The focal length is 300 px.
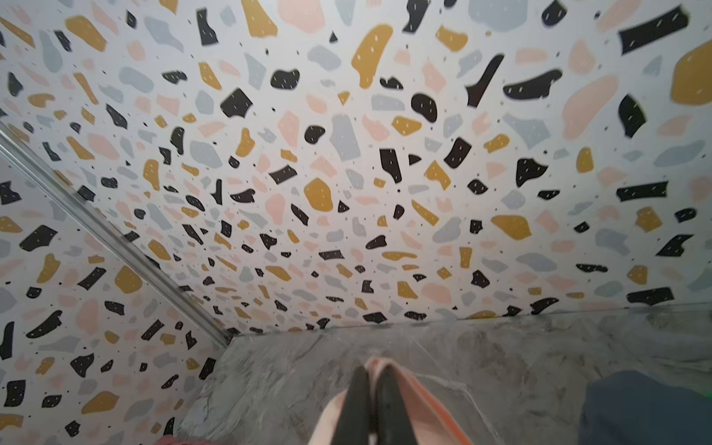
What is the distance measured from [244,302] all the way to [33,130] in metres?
0.543

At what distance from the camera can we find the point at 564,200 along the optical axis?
1.307 ft

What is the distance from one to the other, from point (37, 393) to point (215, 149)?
0.593 m

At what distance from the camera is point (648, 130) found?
31.9 centimetres

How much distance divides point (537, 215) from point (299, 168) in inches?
14.87

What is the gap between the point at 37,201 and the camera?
68.1 centimetres

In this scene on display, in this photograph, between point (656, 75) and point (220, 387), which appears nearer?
point (656, 75)

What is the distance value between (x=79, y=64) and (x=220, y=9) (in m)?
0.296

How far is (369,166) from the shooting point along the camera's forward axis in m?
0.461

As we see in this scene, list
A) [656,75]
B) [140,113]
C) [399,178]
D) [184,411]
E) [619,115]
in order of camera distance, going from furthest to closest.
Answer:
1. [184,411]
2. [140,113]
3. [399,178]
4. [619,115]
5. [656,75]

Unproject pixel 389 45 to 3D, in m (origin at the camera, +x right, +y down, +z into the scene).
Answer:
(0.042, -0.201, 0.351)

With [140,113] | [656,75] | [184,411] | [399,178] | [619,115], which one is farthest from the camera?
[184,411]

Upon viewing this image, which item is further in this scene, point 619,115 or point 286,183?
point 286,183

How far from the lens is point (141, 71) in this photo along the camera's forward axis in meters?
0.478

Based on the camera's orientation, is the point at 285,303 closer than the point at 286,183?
No

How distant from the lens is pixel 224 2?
15.05 inches

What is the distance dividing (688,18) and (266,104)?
19.16 inches

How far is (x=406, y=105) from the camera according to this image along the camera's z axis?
1.274ft

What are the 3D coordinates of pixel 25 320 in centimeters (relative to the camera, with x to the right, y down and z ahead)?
(-66.0, 18.3, 64.6)

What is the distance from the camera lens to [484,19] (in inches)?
12.09

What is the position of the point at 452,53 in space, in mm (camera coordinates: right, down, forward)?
(113, -185, 335)

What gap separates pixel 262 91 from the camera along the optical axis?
0.439 m

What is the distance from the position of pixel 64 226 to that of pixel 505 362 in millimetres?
951
